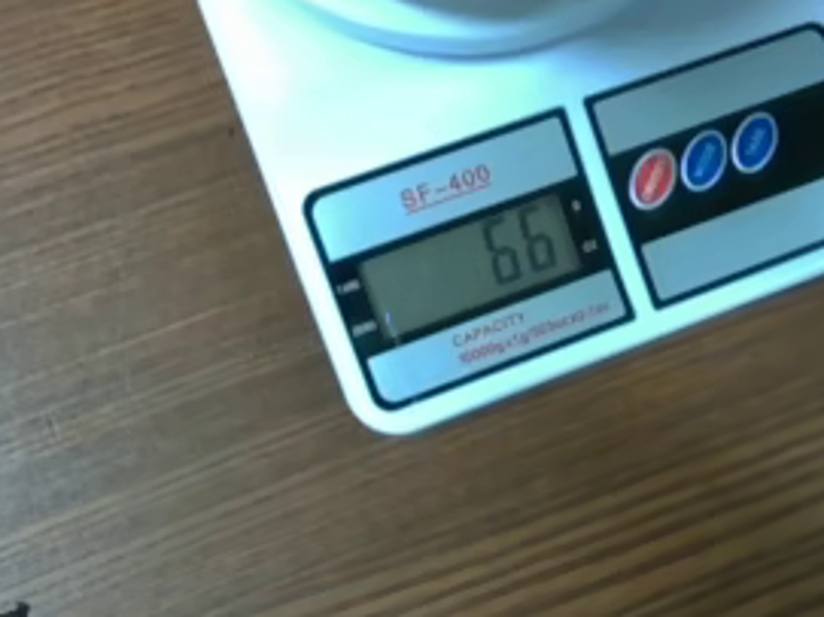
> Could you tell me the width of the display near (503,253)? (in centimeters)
Looks like 2.1 centimeters.
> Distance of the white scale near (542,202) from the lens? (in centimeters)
Approximately 24.2 centimeters.
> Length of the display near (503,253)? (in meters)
Somewhere around 0.051 meters.
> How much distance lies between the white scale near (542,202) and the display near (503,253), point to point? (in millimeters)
Straight line: 16 millimeters.
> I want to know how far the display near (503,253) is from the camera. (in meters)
Estimated at 0.241 meters.
